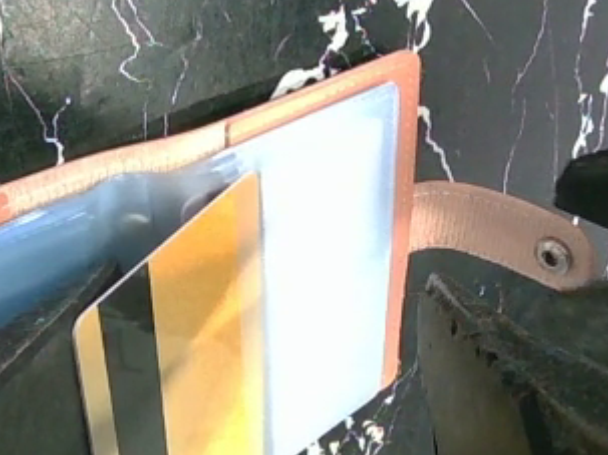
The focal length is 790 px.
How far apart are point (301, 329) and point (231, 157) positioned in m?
0.053

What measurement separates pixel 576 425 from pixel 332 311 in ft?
0.387

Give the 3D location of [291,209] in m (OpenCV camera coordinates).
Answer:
(-0.003, -0.004, 0.170)

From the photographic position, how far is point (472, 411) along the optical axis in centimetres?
11.1

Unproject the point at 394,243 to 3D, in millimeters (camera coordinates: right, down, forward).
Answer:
(23, 4, 205)

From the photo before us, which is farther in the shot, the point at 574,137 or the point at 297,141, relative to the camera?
the point at 574,137

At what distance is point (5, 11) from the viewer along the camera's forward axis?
11.8 centimetres

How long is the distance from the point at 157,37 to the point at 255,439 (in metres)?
0.100

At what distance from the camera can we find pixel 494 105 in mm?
226

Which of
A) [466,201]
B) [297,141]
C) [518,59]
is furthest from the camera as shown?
[518,59]

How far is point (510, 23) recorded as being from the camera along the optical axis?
0.705 feet

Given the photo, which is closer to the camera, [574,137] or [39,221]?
[39,221]

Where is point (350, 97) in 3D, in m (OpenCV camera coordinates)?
(0.010, -0.029, 0.176)

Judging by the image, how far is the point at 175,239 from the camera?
0.448ft

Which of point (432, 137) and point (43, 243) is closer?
point (43, 243)

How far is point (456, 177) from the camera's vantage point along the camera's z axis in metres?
0.227

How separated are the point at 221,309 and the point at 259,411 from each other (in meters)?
0.040

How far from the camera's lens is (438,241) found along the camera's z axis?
0.212 m

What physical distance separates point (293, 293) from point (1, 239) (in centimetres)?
7.3

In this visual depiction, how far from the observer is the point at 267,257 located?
169 mm

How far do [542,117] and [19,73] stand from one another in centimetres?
17.4

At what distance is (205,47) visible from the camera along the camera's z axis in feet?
0.483

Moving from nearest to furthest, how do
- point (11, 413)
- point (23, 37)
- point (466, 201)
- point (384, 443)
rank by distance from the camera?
point (11, 413) < point (23, 37) < point (466, 201) < point (384, 443)
